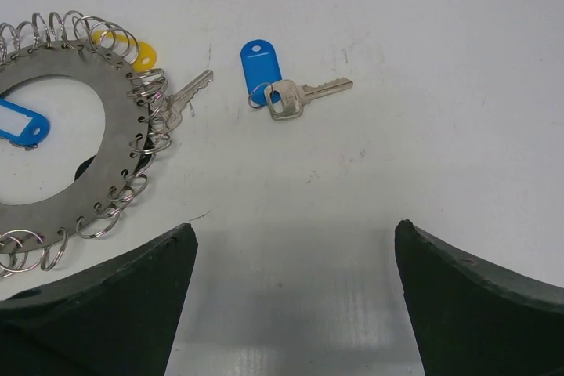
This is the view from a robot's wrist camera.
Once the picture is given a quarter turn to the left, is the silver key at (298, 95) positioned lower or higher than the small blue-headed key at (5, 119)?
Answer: higher
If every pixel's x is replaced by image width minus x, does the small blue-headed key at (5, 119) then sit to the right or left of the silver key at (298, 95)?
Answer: right
